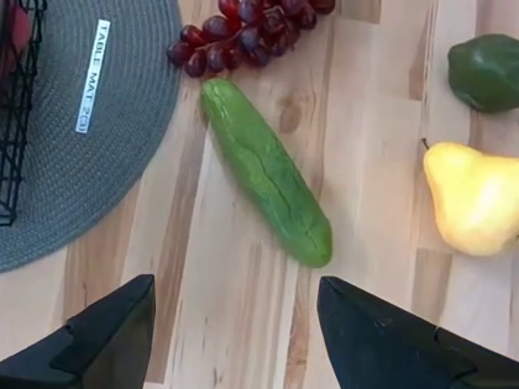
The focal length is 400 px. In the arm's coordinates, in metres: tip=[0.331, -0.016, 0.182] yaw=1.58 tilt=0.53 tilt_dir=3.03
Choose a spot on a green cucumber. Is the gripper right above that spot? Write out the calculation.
Green cucumber: at (266, 171)
Where the gripper would land: (204, 297)
Error right in the image ≈ 0.041 m
Error up in the image ≈ 0.088 m
Image right, in the arm's axes = (cos(yaw), sin(yaw)) = (cos(1.58), sin(1.58)) = (-0.009, 1.000)
Image up, in the arm's axes = (-sin(yaw), cos(yaw)) = (-1.000, -0.009)
Move = error right * image right + error up * image up = 0.041 * (-0.009, 1.000) + 0.088 * (-1.000, -0.009) = (-0.088, 0.040) m
New position = tip + move = (0.331, -0.016) + (-0.088, 0.040) = (0.243, 0.024) m
Length of the move = sqrt((-0.088)^2 + 0.040^2) = 0.097 m
Lined up (within 0.02 m)? 0.097 >= 0.02, so no
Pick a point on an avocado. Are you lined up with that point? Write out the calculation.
Avocado: at (498, 72)
Where the gripper would land: (204, 297)
Error right in the image ≈ 0.220 m
Error up in the image ≈ 0.166 m
Image right, in the arm's axes = (cos(yaw), sin(yaw)) = (cos(1.58), sin(1.58)) = (-0.009, 1.000)
Image up, in the arm's axes = (-sin(yaw), cos(yaw)) = (-1.000, -0.009)
Move = error right * image right + error up * image up = 0.220 * (-0.009, 1.000) + 0.166 * (-1.000, -0.009) = (-0.168, 0.219) m
New position = tip + move = (0.331, -0.016) + (-0.168, 0.219) = (0.163, 0.203) m
Length of the move = sqrt((-0.168)^2 + 0.219^2) = 0.276 m
Lined up (within 0.02 m)? 0.276 >= 0.02, so no
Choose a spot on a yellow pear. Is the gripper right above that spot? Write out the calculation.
Yellow pear: at (488, 195)
Where the gripper would land: (204, 297)
Error right in the image ≈ 0.185 m
Error up in the image ≈ 0.065 m
Image right, in the arm's axes = (cos(yaw), sin(yaw)) = (cos(1.58), sin(1.58)) = (-0.009, 1.000)
Image up, in the arm's axes = (-sin(yaw), cos(yaw)) = (-1.000, -0.009)
Move = error right * image right + error up * image up = 0.185 * (-0.009, 1.000) + 0.065 * (-1.000, -0.009) = (-0.067, 0.184) m
New position = tip + move = (0.331, -0.016) + (-0.067, 0.184) = (0.264, 0.168) m
Length of the move = sqrt((-0.067)^2 + 0.184^2) = 0.196 m
Lined up (within 0.02 m)? 0.196 >= 0.02, so no
